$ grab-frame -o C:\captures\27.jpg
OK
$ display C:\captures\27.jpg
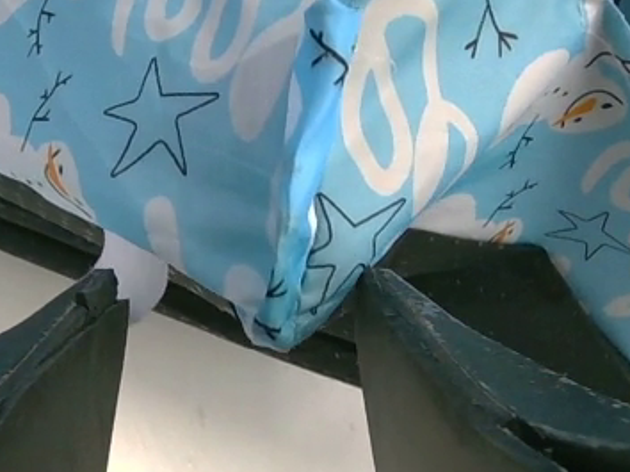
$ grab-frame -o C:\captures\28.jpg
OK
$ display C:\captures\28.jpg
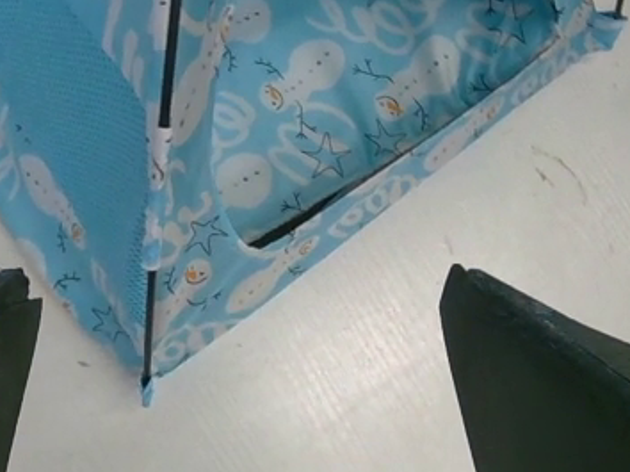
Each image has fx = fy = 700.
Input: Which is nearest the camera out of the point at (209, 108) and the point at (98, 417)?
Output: point at (209, 108)
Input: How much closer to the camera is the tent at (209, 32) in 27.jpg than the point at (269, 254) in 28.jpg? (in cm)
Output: 22.8
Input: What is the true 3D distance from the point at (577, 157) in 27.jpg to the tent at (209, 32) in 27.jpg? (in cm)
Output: 10.9
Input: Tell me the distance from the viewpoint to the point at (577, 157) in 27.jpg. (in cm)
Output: 19.1
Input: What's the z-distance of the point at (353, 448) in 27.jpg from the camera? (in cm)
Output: 44.3
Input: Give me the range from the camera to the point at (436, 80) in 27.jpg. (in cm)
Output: 13.9
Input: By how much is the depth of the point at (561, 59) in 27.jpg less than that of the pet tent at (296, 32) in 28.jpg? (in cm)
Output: 27.6
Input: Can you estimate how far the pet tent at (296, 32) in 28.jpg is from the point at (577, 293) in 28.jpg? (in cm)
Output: 23.5
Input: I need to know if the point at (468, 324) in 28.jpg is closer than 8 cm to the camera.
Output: No
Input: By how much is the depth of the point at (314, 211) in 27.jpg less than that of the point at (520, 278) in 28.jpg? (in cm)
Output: 31.3
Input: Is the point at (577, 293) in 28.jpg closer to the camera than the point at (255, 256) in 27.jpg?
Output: No
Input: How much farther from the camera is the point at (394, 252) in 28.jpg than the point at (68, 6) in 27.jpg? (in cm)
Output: 29.1
